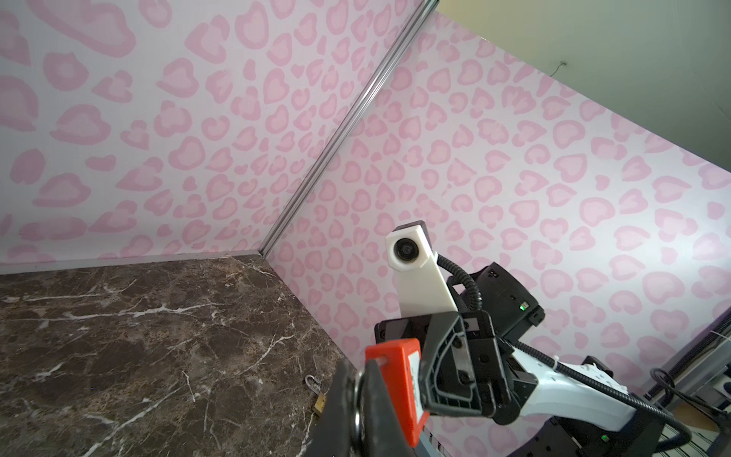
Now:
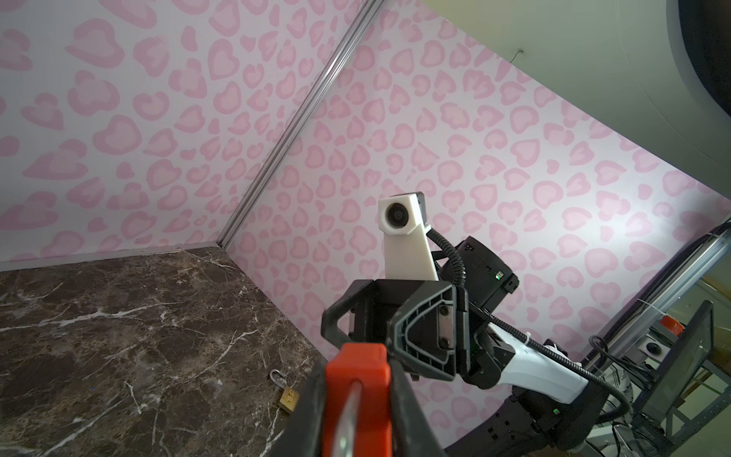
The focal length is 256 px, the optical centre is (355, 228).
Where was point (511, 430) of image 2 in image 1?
moved
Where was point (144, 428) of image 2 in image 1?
[197, 415]
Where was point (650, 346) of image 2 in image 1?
[728, 386]
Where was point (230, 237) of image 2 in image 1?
[271, 246]
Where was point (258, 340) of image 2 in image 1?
[295, 345]
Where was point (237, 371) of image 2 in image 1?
[276, 373]
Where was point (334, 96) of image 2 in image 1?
[372, 115]
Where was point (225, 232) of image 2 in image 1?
[267, 241]
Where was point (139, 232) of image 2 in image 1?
[196, 238]
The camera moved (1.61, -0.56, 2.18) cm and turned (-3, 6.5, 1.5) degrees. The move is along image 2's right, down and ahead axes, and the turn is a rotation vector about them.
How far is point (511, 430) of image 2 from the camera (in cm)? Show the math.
Same point in image 1: it moved, so can't triangulate
Depth by eye ≈ 39.7 cm
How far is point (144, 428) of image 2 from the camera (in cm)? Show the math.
Same point in image 1: (197, 415)
Lens distortion: small, but non-square pixels can throw off triangulation
Depth by eye ≈ 36.7 cm
